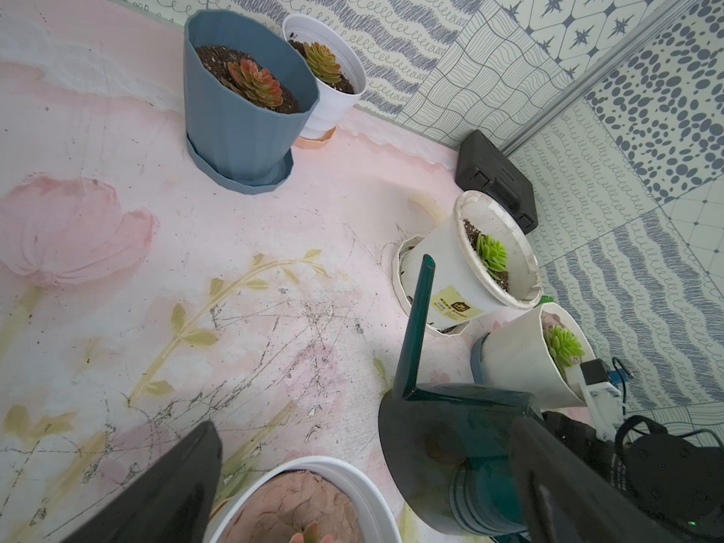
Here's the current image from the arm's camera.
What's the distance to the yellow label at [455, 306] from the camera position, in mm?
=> 417 mm
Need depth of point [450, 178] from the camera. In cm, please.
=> 73.3 cm
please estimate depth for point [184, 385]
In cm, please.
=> 27.4 cm
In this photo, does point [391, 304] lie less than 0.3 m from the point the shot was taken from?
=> no
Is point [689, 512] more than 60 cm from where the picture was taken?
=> no
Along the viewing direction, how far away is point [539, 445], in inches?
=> 3.2 in
